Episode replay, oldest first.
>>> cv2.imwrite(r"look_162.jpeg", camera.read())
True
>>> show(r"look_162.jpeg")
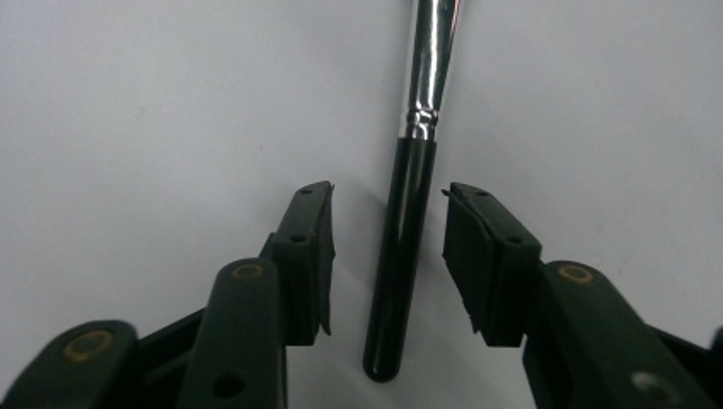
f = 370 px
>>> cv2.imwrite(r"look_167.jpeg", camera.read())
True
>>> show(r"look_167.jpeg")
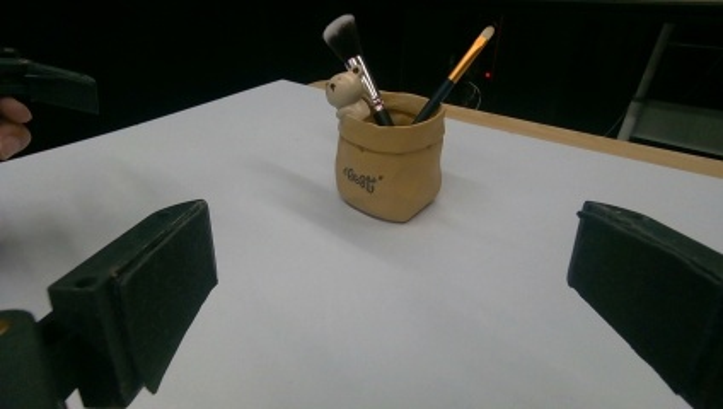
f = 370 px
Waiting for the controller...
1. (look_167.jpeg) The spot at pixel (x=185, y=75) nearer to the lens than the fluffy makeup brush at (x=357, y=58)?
No
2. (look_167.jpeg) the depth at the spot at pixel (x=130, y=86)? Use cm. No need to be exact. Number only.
107
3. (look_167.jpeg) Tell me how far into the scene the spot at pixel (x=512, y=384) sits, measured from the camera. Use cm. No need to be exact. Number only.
17
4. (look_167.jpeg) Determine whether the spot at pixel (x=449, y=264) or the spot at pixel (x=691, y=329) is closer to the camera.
spot at pixel (x=691, y=329)
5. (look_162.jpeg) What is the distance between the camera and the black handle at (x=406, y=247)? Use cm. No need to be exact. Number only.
11
